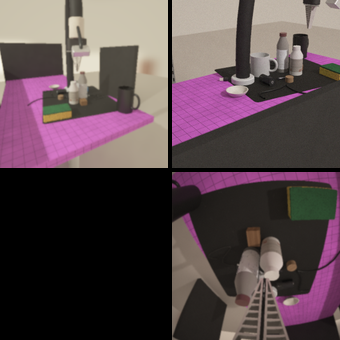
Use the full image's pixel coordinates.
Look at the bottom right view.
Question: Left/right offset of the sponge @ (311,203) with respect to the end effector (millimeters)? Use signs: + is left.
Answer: -96

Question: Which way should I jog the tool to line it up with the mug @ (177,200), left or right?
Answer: left

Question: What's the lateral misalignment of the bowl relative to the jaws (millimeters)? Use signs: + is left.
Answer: -125

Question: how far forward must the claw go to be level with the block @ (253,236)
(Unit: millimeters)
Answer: 159

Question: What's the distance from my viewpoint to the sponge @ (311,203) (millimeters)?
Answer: 201

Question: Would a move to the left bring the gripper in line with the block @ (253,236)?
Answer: Yep

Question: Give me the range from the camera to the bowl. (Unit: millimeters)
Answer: 493

